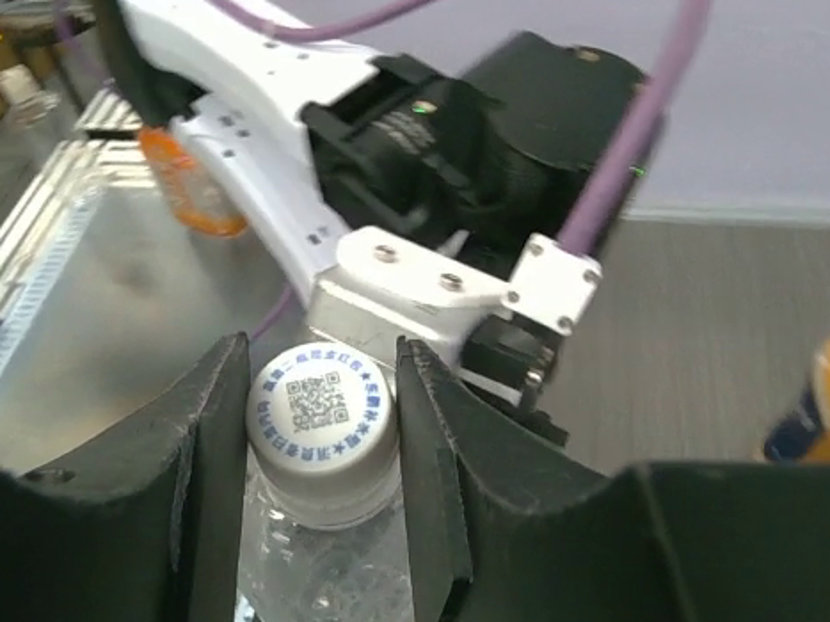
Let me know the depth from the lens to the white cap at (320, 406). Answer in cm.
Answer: 13.1cm
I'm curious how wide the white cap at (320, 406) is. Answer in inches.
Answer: 1.1in
